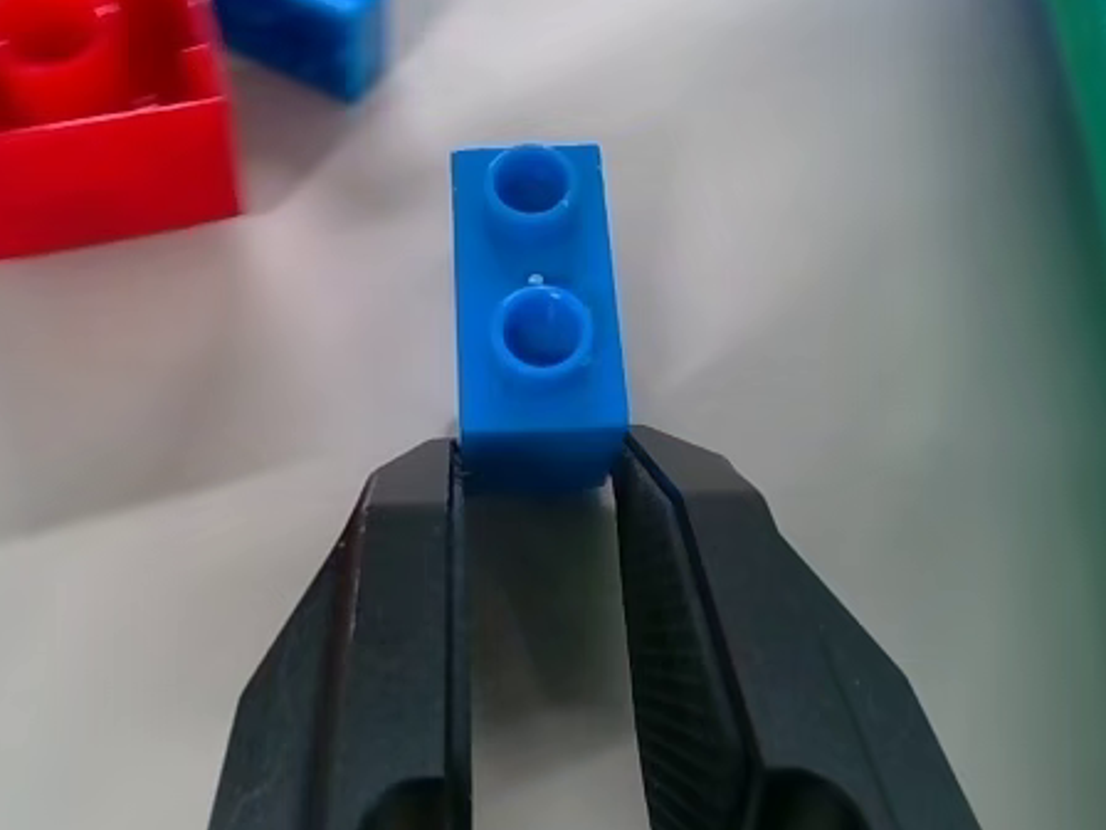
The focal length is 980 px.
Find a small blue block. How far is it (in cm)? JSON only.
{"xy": [544, 406], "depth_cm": 9.0}
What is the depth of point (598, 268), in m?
0.10
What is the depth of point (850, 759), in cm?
6.1
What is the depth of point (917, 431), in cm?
11.0
